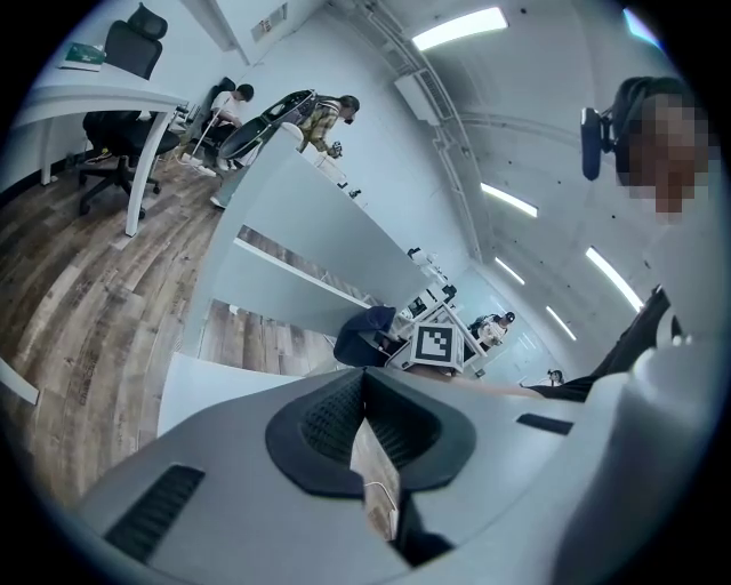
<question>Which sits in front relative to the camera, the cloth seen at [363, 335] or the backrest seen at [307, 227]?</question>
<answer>backrest</answer>
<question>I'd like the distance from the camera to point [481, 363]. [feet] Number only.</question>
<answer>15</answer>
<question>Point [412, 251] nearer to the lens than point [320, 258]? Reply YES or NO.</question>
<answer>NO</answer>
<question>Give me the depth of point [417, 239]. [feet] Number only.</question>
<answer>15</answer>
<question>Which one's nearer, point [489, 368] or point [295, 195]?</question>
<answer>point [295, 195]</answer>
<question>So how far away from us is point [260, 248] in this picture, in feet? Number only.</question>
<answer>4</answer>
